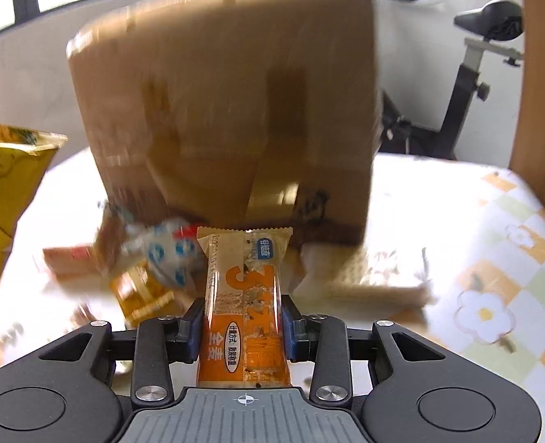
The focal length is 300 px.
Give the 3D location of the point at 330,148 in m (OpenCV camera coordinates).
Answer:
(0.041, -0.052, 0.210)

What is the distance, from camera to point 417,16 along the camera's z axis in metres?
0.933

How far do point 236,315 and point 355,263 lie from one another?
142mm

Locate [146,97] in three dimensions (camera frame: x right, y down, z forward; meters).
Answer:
(-0.104, -0.106, 0.228)

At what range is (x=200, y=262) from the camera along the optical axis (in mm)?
246

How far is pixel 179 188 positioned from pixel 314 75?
121 mm

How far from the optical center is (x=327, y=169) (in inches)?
8.67

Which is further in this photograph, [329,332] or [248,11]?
[248,11]

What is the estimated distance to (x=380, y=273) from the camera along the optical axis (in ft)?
0.722

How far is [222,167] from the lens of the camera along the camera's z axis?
0.803 feet

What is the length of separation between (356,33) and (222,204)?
0.147 m

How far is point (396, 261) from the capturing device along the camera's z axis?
0.230m

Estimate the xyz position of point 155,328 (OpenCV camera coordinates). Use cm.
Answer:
(-3.5, 3.2, 8.4)

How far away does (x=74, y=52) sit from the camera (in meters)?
0.221

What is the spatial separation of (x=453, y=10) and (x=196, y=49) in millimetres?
1156

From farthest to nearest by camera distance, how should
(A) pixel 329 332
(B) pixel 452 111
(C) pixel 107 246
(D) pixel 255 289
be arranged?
(B) pixel 452 111
(C) pixel 107 246
(D) pixel 255 289
(A) pixel 329 332

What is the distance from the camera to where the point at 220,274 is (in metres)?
0.127

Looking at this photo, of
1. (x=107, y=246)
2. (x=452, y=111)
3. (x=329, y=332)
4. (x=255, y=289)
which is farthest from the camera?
(x=452, y=111)

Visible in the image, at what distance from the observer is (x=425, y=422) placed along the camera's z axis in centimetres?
4.5

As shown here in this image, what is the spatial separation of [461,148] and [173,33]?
1192mm

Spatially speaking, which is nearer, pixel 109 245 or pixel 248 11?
pixel 248 11

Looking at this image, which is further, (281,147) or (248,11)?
(281,147)

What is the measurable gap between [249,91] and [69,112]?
1.118m
